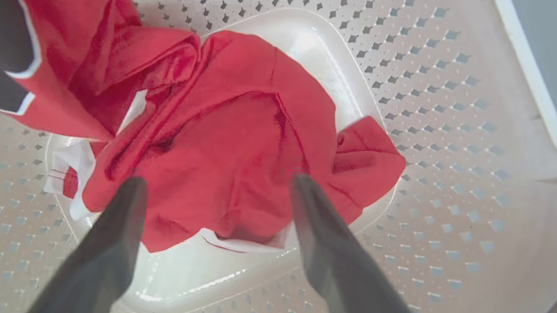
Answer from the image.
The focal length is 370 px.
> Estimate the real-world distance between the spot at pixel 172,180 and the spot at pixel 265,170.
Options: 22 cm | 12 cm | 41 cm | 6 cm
6 cm
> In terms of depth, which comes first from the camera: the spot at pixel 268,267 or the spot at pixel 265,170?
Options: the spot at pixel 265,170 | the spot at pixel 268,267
the spot at pixel 265,170
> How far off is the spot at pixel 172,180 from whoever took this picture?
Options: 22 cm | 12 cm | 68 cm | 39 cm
22 cm
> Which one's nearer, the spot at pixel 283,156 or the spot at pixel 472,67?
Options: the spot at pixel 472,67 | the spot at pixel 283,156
the spot at pixel 472,67
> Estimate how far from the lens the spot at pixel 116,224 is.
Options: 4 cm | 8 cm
8 cm
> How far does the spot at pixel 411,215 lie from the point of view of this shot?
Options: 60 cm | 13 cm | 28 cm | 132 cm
28 cm
